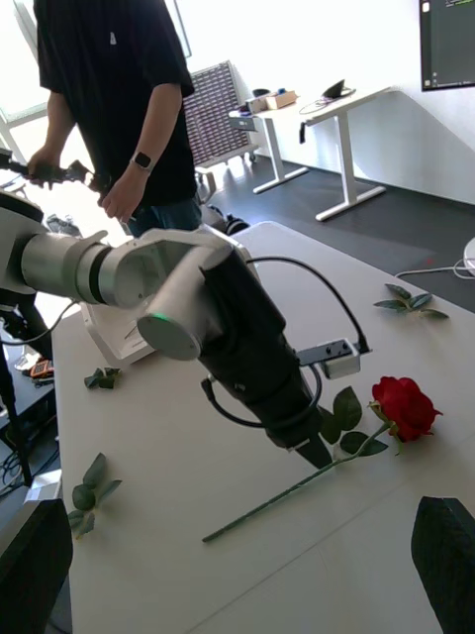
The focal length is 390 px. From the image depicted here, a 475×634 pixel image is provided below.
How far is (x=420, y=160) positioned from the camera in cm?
257.3

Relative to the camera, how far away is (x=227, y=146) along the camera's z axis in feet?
14.696

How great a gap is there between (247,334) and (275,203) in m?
3.197

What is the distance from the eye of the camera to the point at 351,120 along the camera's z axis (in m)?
2.959

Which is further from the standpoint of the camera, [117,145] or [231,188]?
[231,188]

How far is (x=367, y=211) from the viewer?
2.777 meters

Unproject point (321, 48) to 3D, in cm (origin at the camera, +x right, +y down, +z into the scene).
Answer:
(66.2, -202.1, 287.6)

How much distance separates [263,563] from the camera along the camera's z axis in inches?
17.40

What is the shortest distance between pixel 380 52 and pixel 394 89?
0.244 m

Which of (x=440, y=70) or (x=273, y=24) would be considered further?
(x=273, y=24)

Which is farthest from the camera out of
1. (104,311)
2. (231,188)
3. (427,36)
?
(231,188)

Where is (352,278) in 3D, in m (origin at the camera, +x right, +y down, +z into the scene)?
(0.261, -0.086, 0.844)

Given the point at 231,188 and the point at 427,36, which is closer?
the point at 427,36

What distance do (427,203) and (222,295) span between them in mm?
2729

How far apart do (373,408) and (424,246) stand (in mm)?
2004

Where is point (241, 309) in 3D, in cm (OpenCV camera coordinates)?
(0.8, -0.8, 35.2)

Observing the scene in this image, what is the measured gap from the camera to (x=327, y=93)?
262.1 cm

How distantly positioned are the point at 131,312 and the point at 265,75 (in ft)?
11.652

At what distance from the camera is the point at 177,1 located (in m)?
4.002

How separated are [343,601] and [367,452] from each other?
0.577 feet

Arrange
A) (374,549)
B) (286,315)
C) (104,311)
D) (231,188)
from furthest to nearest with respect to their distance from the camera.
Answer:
(231,188)
(104,311)
(286,315)
(374,549)

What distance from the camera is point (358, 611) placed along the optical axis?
382mm

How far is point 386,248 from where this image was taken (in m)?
2.323
